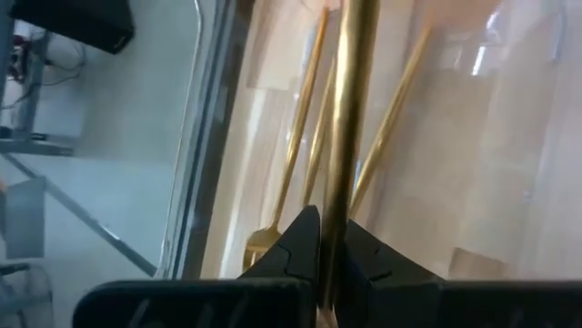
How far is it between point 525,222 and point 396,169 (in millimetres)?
66

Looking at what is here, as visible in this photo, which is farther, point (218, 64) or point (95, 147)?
point (95, 147)

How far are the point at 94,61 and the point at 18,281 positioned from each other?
1.988 m

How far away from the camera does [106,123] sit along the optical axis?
2047 mm

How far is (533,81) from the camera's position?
143 mm

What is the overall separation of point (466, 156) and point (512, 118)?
0.090ft

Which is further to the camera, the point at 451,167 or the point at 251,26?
the point at 251,26

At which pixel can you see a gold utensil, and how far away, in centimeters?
[350, 108], 6.4 centimeters

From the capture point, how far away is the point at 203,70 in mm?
249

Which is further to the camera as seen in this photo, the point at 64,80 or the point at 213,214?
the point at 64,80

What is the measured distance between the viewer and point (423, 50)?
0.171m

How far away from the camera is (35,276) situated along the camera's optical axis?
247.9cm

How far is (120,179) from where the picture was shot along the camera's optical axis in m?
1.905

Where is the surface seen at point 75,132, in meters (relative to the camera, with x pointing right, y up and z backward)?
(-1.702, 0.266, -2.278)

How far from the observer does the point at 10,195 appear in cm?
287.0

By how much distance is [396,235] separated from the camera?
6.79 inches

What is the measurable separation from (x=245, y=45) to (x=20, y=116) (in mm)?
2810

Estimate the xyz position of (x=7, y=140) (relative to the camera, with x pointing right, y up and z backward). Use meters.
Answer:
(-1.976, 0.179, -2.016)
